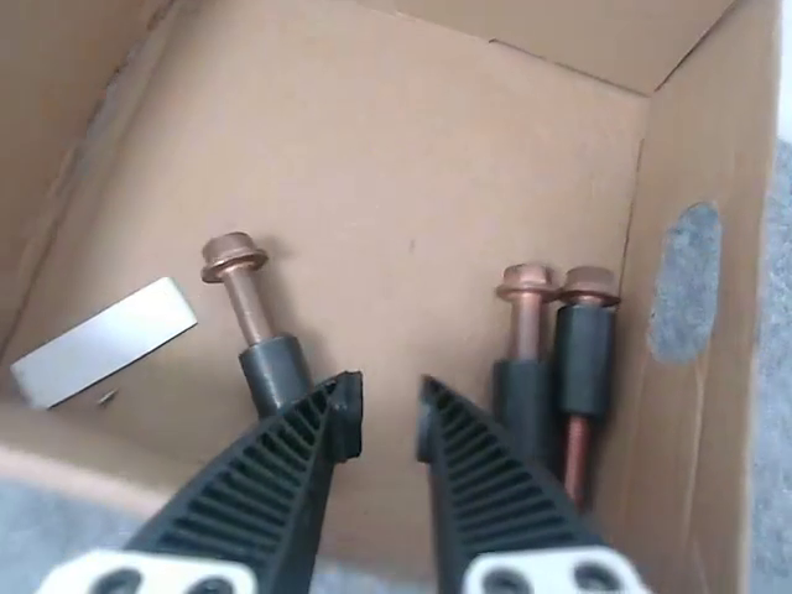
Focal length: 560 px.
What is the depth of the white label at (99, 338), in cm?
16.8
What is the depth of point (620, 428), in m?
0.169
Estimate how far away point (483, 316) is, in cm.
18.9
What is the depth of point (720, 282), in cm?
14.7
